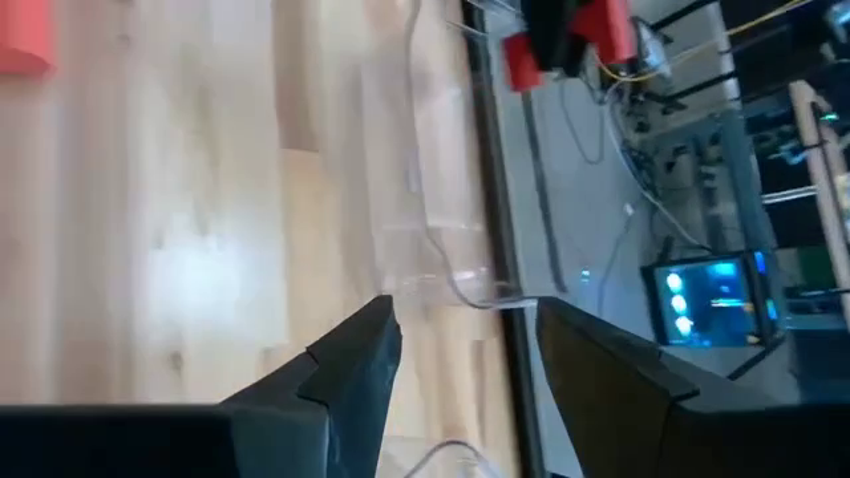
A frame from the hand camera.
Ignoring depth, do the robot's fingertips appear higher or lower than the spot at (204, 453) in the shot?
higher
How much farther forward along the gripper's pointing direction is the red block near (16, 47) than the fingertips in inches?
5.7
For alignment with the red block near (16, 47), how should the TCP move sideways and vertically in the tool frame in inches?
left 8.8 / up 2.9
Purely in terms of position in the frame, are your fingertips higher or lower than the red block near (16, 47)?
lower
